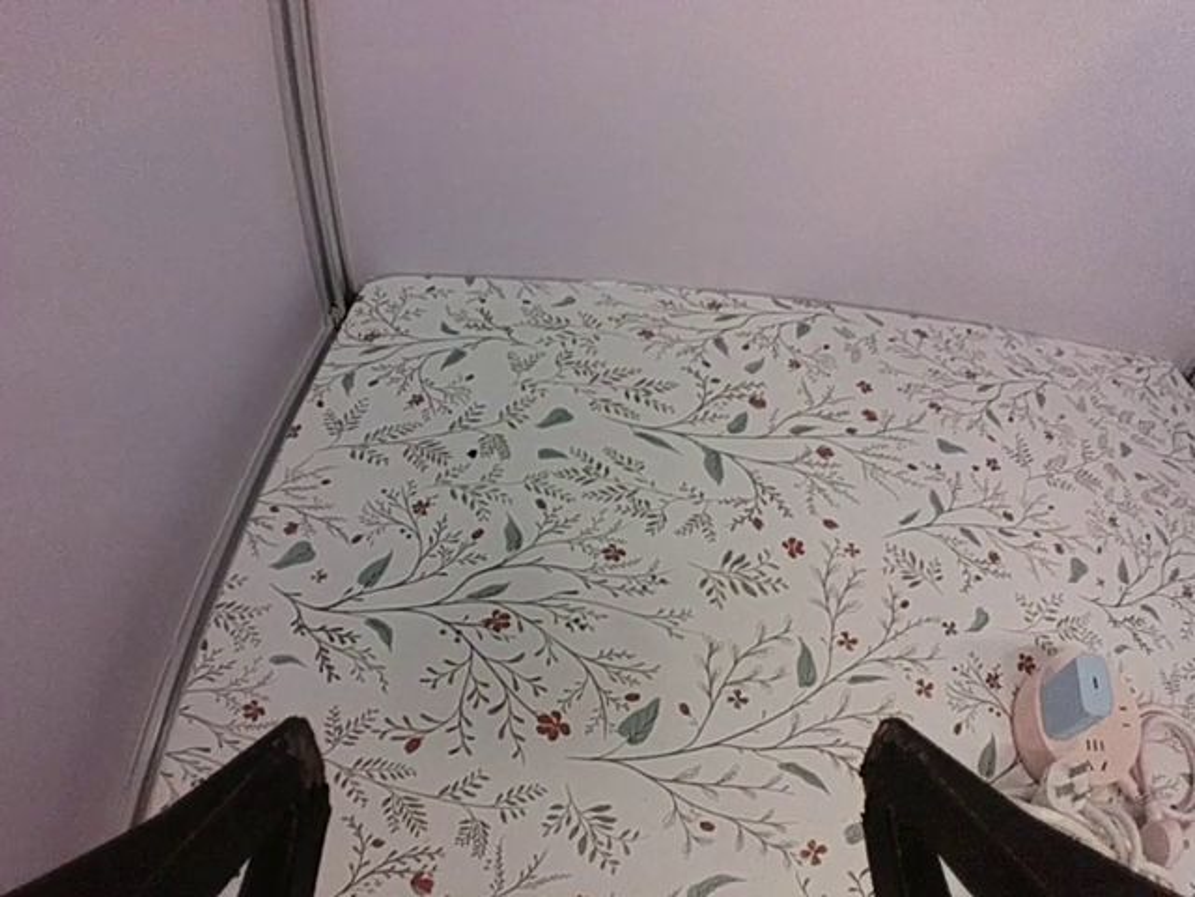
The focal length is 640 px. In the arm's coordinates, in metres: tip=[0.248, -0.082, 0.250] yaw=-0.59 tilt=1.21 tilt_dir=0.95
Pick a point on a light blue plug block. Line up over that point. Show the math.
Light blue plug block: at (1076, 696)
Going straight down, the gripper lands at: (560, 883)
Error right in the picture ≈ 0.295 m
Error up in the picture ≈ 0.059 m
Picture right, in the arm's axes = (cos(yaw), sin(yaw)) = (cos(-0.59), sin(-0.59)) = (0.831, -0.556)
Picture up, in the arm's axes = (-sin(yaw), cos(yaw)) = (0.556, 0.831)
Move = error right × picture right + error up × picture up = 0.295 × (0.831, -0.556) + 0.059 × (0.556, 0.831) = (0.278, -0.115) m
Target = tip + move = (0.248, -0.082) + (0.278, -0.115) = (0.526, -0.197) m
Length of the move = √(0.278² + (-0.115)²) = 0.301 m
Lined up before the move (within 0.02 m)? 0.301 ≥ 0.02, so no
